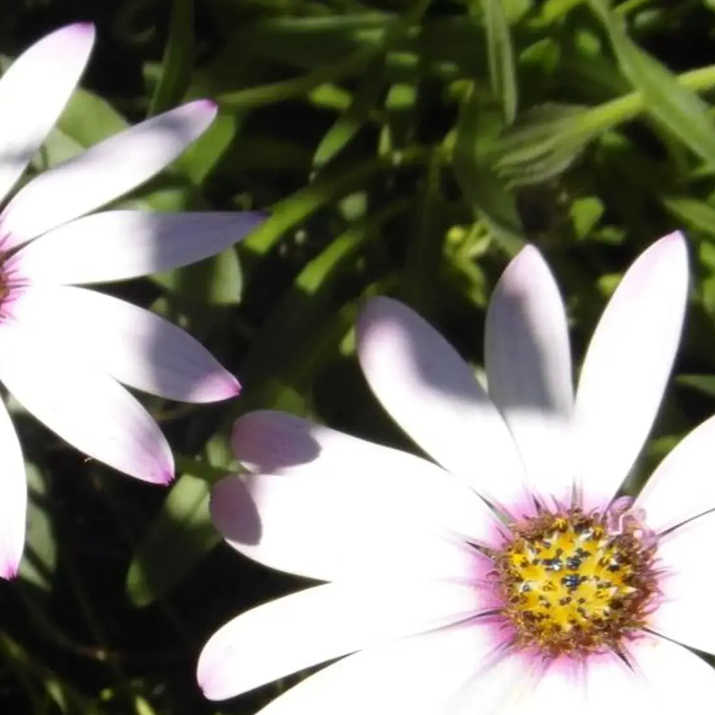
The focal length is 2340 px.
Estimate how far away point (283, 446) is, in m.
0.17
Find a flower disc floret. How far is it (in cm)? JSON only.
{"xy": [574, 581], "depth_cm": 17.8}
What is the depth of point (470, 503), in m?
0.18
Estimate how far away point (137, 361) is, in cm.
17.0
